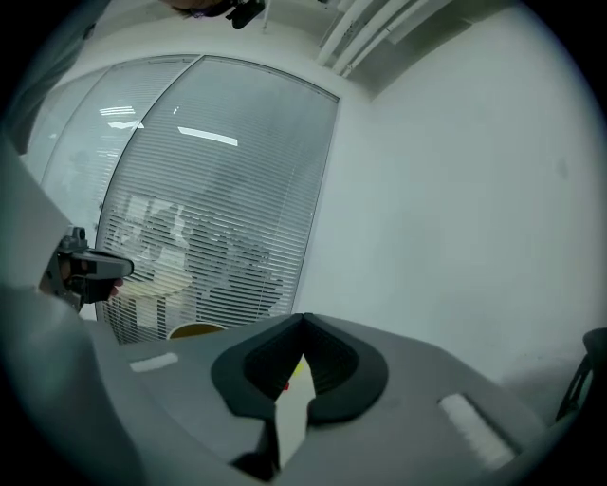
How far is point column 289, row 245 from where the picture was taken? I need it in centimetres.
75 centimetres
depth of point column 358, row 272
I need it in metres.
0.60 metres
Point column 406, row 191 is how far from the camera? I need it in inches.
20 inches
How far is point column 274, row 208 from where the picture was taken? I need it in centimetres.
70 centimetres
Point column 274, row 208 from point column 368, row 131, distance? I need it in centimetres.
72 centimetres
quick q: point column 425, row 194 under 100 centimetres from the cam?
yes
